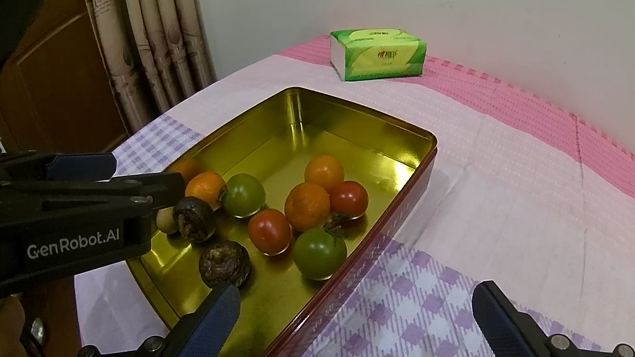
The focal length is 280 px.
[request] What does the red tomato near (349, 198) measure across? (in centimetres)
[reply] Around 3.0 centimetres across.
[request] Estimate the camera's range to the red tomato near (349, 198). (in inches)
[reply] I'd estimate 8.2 inches.
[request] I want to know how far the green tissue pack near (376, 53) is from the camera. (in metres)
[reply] Roughly 0.363 metres.
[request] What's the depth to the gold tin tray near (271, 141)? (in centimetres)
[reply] It's 28.9 centimetres away.
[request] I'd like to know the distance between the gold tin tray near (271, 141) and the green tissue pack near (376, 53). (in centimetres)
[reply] Around 20.7 centimetres.
